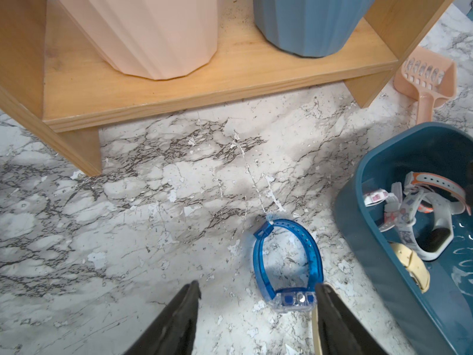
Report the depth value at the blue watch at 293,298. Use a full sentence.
The image puts the blue watch at 293,298 at a depth of 15.7 cm.
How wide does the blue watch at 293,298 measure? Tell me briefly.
The blue watch at 293,298 is approximately 6.5 cm in width.
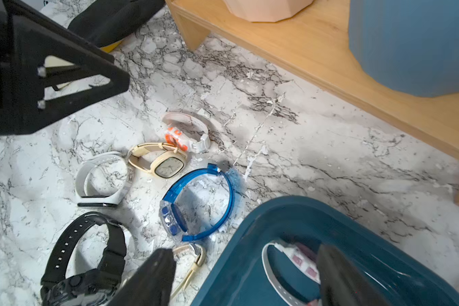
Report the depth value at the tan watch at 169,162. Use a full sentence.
The image puts the tan watch at 169,162 at a depth of 25.3 cm.
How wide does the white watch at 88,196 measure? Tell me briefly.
The white watch at 88,196 is approximately 6.3 cm in width.
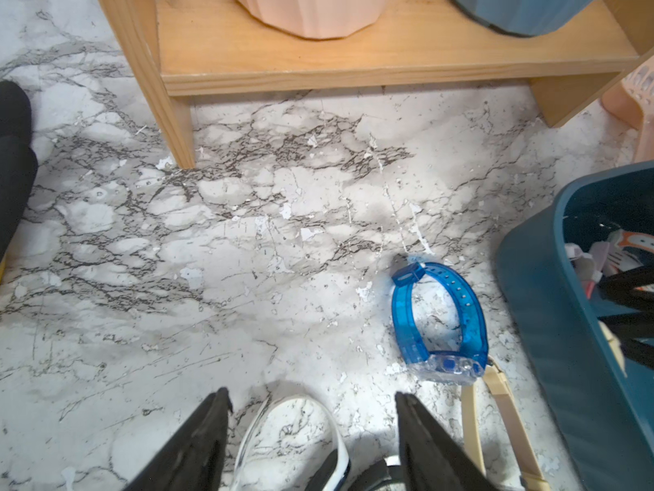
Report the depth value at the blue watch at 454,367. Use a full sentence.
The image puts the blue watch at 454,367 at a depth of 16.3 cm.
